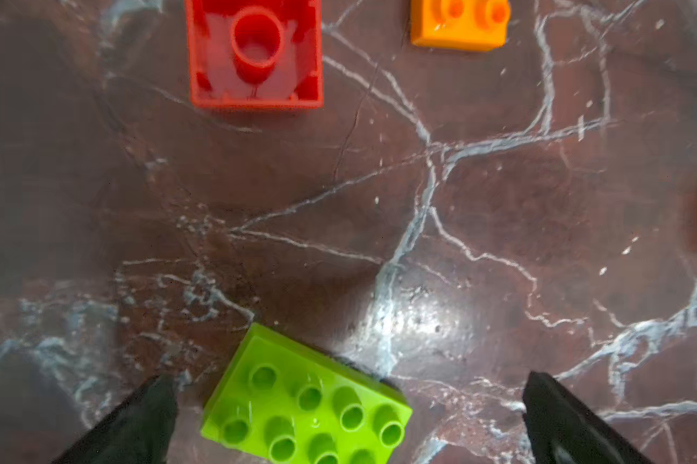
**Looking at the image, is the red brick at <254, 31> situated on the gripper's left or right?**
left

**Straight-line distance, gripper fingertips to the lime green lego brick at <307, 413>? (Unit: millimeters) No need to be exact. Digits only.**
25

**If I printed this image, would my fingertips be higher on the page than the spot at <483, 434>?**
yes

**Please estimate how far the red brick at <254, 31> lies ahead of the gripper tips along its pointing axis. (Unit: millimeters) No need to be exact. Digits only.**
40

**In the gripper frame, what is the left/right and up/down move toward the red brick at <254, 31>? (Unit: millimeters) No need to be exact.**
25 left and 79 up

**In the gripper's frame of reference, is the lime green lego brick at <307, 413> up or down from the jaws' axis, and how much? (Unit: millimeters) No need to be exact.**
21 down

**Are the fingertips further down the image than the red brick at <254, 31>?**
yes

